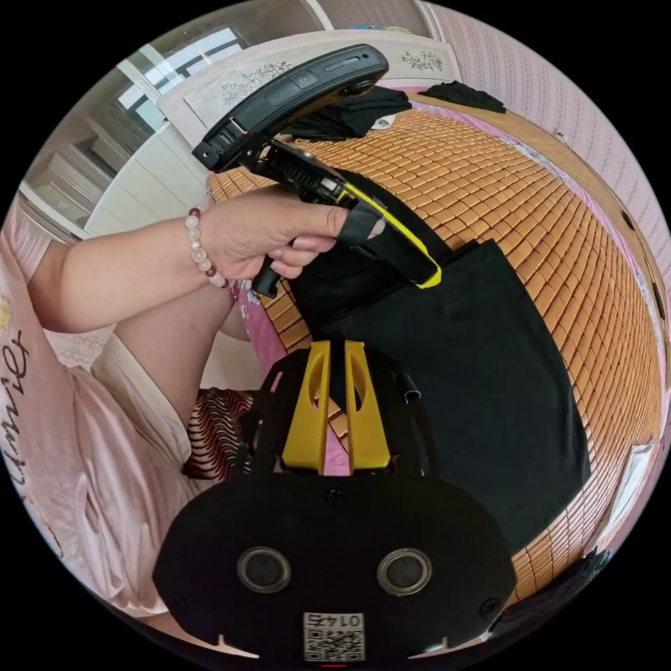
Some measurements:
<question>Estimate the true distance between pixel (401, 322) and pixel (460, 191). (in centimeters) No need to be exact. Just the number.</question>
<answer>31</answer>
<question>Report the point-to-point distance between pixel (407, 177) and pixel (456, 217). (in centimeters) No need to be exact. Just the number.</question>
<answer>14</answer>
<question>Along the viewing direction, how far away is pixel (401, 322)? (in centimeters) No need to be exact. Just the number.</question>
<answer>22</answer>
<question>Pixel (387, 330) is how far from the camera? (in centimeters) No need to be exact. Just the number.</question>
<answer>22</answer>
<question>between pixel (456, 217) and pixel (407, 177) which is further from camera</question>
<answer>pixel (407, 177)</answer>
